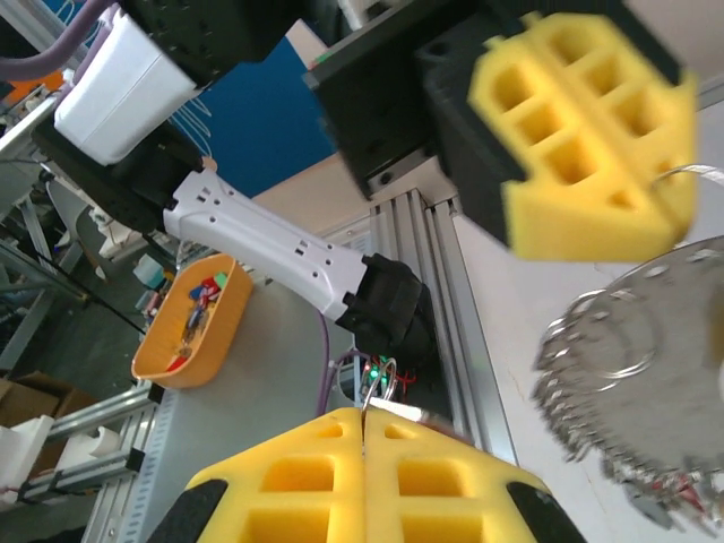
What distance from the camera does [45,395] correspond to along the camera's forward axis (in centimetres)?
223.7

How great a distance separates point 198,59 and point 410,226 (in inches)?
19.46

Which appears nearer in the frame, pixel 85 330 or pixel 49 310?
pixel 85 330

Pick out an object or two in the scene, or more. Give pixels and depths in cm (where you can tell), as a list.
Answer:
- aluminium rail (437, 283): 59.7 cm
- orange tray (170, 351): 78.9 cm
- ringed plate (646, 386)

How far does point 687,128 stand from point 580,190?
0.092 ft

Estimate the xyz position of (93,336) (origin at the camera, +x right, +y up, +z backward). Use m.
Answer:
(-1.833, -0.447, -3.034)

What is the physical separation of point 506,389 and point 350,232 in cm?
40.1

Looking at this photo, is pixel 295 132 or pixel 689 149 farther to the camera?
pixel 295 132

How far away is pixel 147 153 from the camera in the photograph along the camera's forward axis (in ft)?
1.278

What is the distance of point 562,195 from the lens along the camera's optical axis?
10.2cm

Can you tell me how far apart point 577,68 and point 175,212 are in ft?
1.230

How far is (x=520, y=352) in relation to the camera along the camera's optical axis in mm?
475

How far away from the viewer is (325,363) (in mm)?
597

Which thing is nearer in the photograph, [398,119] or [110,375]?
[398,119]

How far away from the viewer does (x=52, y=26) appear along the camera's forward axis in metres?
0.550

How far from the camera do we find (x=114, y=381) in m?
2.508

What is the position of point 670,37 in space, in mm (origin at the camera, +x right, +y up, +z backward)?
(414, 312, -587)

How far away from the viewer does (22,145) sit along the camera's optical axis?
69.8 cm
